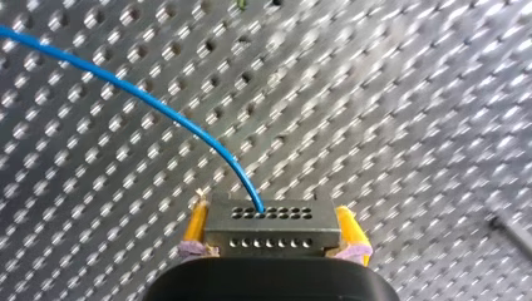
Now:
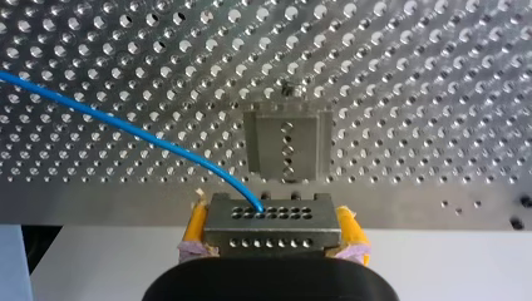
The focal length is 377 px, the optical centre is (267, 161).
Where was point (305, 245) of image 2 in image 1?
moved
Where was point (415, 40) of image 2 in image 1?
out of view
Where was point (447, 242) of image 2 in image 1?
out of view
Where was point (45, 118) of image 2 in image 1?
hidden
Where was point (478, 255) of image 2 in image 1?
out of view
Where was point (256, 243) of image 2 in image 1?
moved
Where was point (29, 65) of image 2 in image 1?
hidden
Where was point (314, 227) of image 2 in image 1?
moved
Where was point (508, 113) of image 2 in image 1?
out of view
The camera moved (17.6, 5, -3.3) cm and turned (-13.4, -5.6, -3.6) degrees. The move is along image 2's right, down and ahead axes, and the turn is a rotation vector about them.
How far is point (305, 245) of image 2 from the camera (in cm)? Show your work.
In image 1: it moved, so can't triangulate
Estimated depth ≈ 11.6 cm
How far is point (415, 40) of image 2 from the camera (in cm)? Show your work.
In image 1: out of view, so can't triangulate
Estimated depth ≈ 26.8 cm
